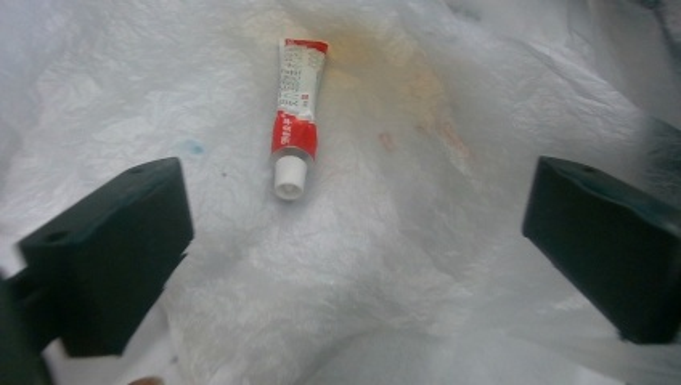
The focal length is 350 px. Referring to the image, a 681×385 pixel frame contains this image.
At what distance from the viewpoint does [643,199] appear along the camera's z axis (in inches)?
2.55

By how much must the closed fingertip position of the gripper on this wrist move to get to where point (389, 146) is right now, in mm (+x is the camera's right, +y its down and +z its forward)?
(23, -22, 94)

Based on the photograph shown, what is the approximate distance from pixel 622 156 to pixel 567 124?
0.137ft

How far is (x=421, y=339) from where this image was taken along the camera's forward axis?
143 mm

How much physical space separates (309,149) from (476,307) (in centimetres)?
10.6

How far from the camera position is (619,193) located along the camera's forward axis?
0.219ft

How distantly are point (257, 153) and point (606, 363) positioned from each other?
189mm

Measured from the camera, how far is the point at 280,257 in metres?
0.151

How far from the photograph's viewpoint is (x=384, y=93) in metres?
0.229

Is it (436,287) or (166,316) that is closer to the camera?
(166,316)

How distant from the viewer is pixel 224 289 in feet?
0.456

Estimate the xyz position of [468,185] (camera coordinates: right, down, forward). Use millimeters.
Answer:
(72, -4, 198)

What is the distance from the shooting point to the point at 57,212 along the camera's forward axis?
143 mm

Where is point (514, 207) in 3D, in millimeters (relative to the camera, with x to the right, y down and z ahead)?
(97, 8, 195)

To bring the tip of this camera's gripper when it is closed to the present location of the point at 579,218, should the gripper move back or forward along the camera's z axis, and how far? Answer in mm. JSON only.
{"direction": "back", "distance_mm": 37}

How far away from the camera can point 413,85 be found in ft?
0.787

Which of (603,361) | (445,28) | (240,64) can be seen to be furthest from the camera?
(445,28)

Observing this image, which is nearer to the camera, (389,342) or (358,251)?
(389,342)

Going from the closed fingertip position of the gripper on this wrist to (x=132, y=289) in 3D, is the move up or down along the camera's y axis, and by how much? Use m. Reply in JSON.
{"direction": "down", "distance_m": 0.023}

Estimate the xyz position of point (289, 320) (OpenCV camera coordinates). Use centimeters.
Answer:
(-2.0, 5.0, 13.7)

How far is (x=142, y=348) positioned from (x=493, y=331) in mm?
140

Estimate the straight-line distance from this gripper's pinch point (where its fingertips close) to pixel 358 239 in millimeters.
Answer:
62

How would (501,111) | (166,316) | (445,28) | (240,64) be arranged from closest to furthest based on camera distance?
(166,316), (240,64), (501,111), (445,28)

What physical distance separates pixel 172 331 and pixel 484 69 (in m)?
0.266

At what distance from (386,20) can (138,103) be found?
0.198 meters

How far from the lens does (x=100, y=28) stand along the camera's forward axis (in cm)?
20.9

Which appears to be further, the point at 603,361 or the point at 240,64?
the point at 240,64
